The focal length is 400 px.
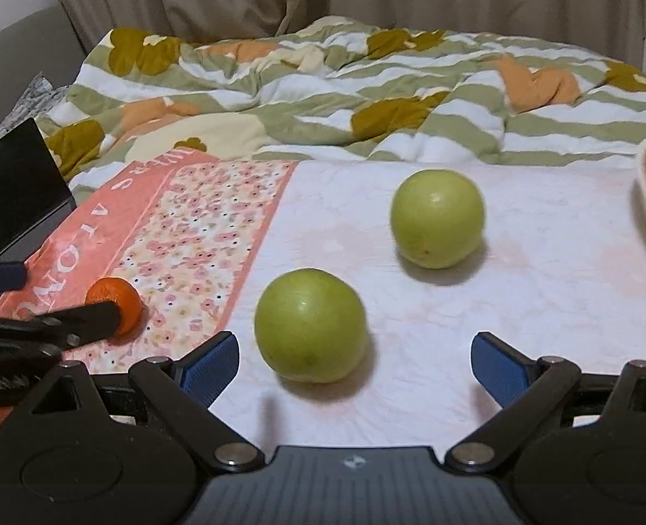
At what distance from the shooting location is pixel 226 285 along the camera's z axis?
0.24m

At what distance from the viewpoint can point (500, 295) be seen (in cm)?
20.7

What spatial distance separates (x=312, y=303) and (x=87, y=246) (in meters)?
0.22

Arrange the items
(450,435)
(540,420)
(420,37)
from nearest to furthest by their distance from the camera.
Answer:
(540,420) → (450,435) → (420,37)

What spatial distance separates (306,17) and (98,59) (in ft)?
2.25

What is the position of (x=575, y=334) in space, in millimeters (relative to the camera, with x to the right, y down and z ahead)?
(131, 40, 181)

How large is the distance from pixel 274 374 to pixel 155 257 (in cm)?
13.3

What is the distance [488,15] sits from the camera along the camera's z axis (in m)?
1.08

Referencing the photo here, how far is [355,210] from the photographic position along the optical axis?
0.892 ft

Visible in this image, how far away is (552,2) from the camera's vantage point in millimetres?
987

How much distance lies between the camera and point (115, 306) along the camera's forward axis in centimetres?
17.2

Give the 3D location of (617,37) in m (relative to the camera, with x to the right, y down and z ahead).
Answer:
(1.003, -0.769, 0.957)

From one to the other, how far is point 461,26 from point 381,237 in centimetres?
125.5

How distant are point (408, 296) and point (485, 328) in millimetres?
46

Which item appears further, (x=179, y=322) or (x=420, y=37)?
(x=420, y=37)

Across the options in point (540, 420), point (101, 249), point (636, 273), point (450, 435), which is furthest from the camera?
point (101, 249)

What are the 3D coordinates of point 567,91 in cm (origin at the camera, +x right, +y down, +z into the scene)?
(52.1, -36.4, 69.9)

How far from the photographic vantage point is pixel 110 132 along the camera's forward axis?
32.13 inches

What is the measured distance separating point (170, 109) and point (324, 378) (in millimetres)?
828

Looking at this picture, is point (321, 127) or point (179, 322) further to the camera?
point (321, 127)

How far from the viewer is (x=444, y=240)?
20.3cm

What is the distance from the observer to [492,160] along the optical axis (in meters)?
0.58

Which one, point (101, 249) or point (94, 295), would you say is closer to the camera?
point (94, 295)
